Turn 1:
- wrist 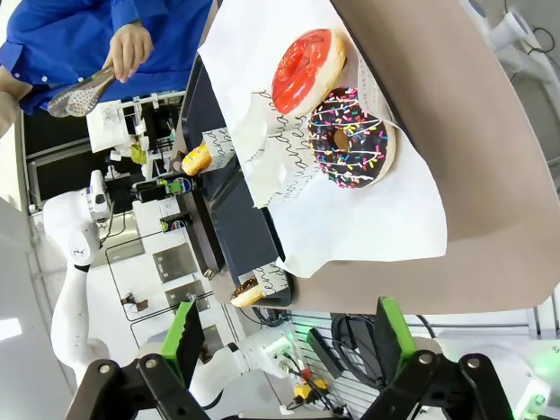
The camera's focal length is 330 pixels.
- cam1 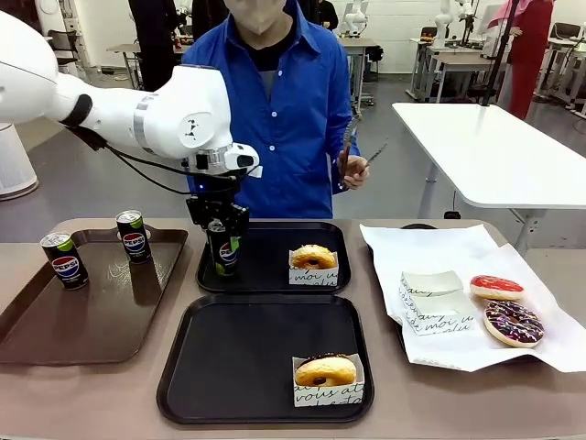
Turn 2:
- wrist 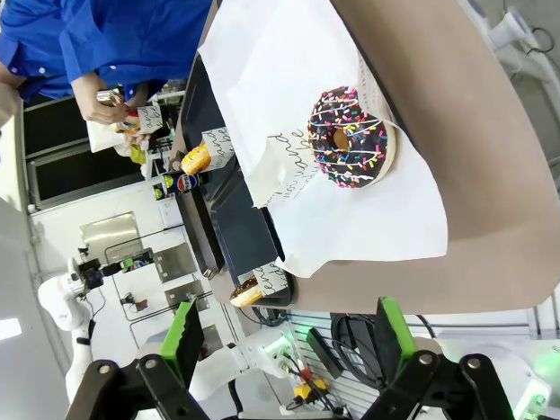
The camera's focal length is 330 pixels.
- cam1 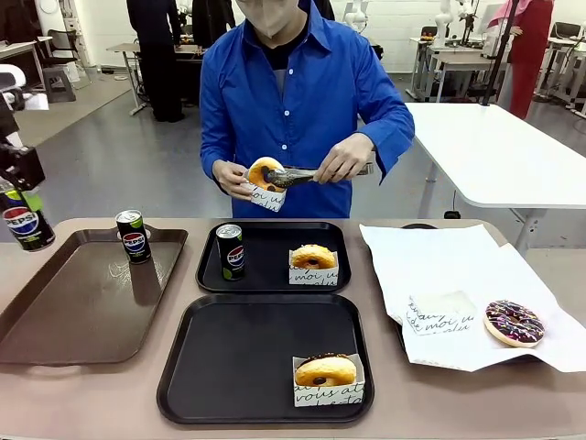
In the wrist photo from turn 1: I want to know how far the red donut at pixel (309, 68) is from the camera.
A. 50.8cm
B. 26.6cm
B.
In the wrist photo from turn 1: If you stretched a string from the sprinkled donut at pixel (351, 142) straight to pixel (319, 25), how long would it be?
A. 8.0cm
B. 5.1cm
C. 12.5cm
C.
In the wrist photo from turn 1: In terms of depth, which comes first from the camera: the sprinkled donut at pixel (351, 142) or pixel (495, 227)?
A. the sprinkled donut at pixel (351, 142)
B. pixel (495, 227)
B.
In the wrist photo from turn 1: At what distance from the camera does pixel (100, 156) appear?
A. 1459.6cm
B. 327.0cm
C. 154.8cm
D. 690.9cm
B.
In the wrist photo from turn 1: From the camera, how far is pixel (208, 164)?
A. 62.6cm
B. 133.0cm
A.
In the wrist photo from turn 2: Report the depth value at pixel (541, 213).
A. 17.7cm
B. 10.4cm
A.
